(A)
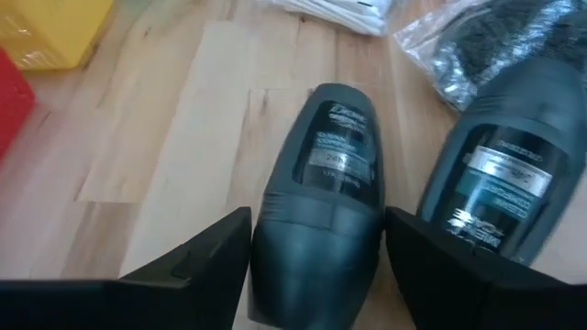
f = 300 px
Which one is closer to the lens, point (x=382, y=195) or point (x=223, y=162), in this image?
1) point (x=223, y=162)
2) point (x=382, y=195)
2) point (x=382, y=195)
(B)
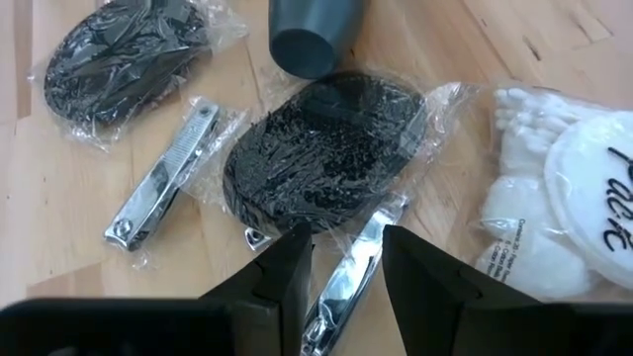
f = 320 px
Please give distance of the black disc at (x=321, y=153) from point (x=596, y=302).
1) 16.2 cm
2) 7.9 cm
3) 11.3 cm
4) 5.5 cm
3) 11.3 cm
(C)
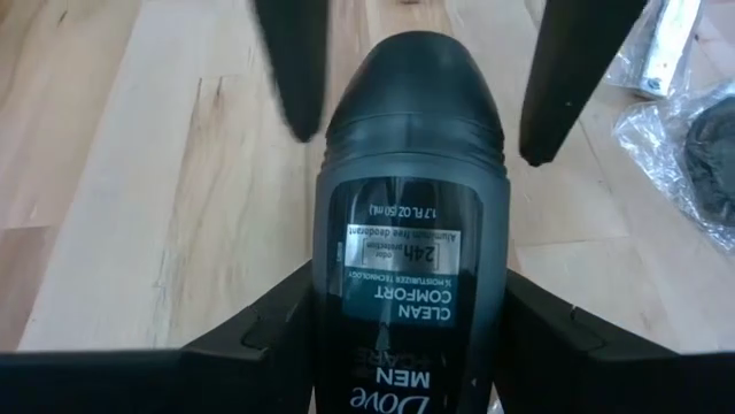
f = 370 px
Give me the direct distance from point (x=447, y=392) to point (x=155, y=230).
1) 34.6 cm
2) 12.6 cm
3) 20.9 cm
2) 12.6 cm
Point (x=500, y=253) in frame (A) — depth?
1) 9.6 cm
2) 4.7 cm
1) 9.6 cm
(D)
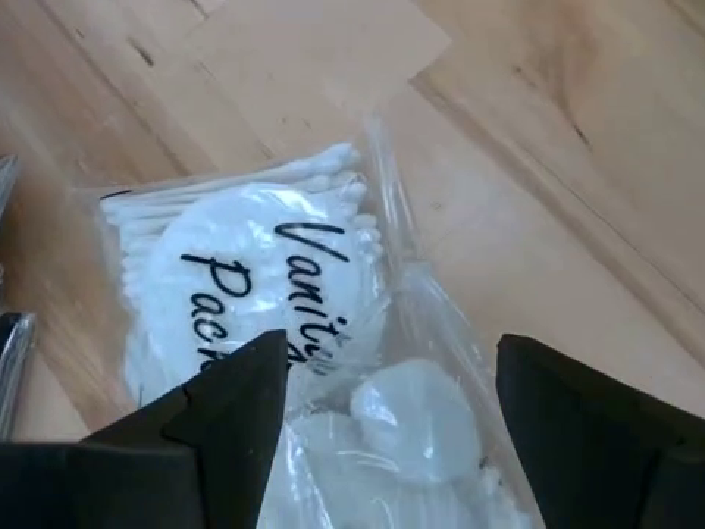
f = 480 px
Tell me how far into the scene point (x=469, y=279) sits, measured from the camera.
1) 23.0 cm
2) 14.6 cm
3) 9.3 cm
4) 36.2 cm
2) 14.6 cm
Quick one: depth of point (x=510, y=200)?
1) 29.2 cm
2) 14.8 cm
2) 14.8 cm
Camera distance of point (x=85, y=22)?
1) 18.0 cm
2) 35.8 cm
1) 18.0 cm
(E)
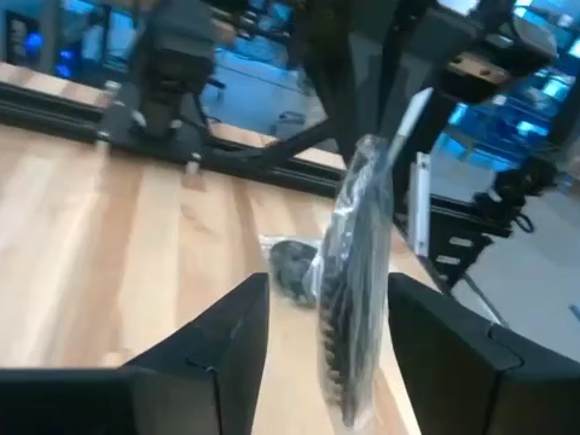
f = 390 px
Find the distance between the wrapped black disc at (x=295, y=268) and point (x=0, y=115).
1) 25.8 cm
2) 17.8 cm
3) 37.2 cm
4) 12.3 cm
3) 37.2 cm
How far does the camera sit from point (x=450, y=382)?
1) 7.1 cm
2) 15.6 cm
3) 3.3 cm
1) 7.1 cm
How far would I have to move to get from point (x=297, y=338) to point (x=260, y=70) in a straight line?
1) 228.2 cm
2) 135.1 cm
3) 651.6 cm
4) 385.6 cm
4) 385.6 cm
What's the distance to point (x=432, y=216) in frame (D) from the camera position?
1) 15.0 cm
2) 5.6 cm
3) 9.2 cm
1) 15.0 cm
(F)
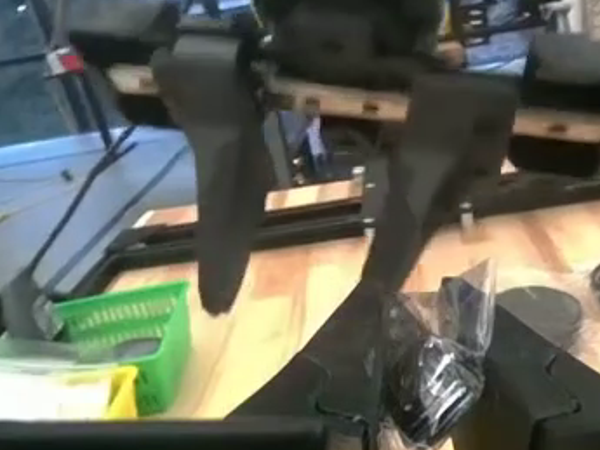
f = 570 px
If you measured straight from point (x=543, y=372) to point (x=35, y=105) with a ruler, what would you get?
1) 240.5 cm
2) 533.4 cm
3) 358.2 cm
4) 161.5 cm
2) 533.4 cm
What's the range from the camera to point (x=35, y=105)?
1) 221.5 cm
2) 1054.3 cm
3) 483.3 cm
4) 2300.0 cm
3) 483.3 cm
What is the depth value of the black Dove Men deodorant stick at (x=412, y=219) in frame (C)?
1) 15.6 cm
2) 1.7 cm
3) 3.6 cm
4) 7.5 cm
4) 7.5 cm
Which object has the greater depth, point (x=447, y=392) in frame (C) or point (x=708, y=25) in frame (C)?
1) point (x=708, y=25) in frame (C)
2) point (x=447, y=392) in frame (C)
1) point (x=708, y=25) in frame (C)
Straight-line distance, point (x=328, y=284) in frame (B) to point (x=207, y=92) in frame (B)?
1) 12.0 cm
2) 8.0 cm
1) 12.0 cm
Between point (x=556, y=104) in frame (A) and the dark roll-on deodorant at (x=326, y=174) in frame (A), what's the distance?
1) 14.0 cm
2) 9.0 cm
2) 9.0 cm
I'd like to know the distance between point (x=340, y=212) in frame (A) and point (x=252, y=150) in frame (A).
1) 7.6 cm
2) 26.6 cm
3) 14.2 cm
1) 7.6 cm
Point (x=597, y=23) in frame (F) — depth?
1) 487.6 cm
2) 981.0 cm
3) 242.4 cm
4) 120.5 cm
3) 242.4 cm
